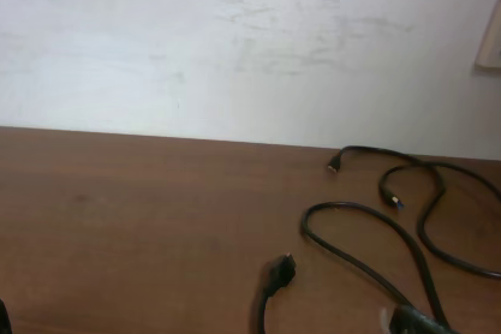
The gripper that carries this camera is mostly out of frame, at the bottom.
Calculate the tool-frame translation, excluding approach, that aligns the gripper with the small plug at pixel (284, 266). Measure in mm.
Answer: right 74 mm / down 149 mm
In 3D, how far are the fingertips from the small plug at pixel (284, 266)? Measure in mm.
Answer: ~277 mm
